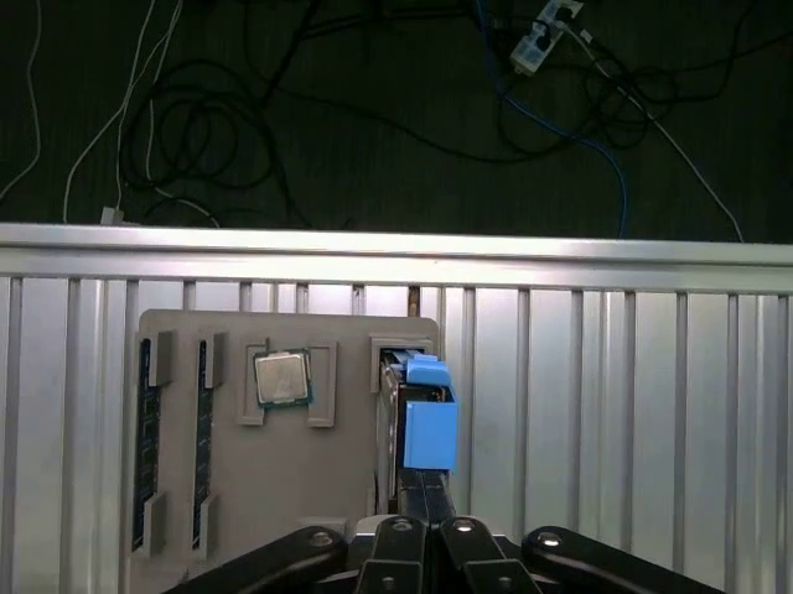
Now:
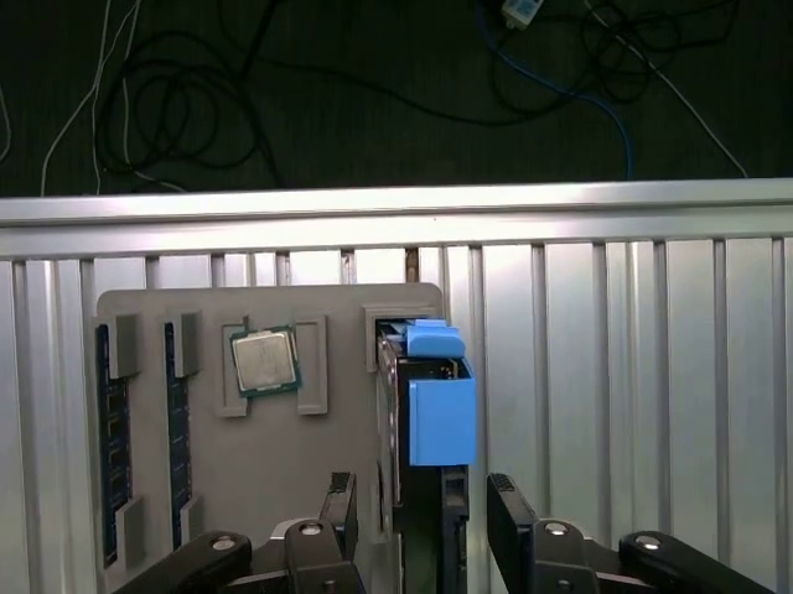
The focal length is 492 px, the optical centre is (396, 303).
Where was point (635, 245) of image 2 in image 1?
[608, 295]
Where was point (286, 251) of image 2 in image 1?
[306, 283]
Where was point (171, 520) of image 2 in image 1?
[193, 513]
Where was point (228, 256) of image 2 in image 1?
[255, 285]
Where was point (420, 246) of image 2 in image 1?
[422, 286]
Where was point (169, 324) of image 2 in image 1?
[203, 342]
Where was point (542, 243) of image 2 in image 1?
[528, 288]
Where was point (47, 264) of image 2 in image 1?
[99, 283]
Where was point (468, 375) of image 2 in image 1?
[453, 400]
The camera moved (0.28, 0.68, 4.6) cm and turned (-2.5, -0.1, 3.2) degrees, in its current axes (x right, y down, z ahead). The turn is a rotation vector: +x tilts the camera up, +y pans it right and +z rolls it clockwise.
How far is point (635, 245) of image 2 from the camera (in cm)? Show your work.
In image 1: (608, 295)
Lens distortion: small
With the camera's turn undone = (608, 295) rotated by (2.5, 0.1, -3.2) degrees = (608, 262)
Shift in x = 608 - 635 = -27 px
Pixels from centre = 608 - 396 = 212 px
Depth = (focal length × move right - pixels from centre × move ahead) / shift = (492 × 0.28 - 212 × 4.6) / (-27) = (137.76 - 975.2) / (-27) = -837.44 / (-27) = 31.0 cm
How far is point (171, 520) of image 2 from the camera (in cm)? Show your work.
In image 1: (193, 513)
Lens distortion: small
With the camera's turn undone = (193, 513) rotated by (2.5, 0.1, -3.2) degrees = (209, 499)
Shift in x = 209 - 171 = 38 px
Pixels from centre = 209 - 396 = -187 px
Depth = (focal length × move right - pixels from centre × move ahead) / shift = (492 × 0.28 - (-187) × 4.6) / 38 = (137.76 - (-860.2)) / 38 = 997.96 / 38 = 26.3 cm
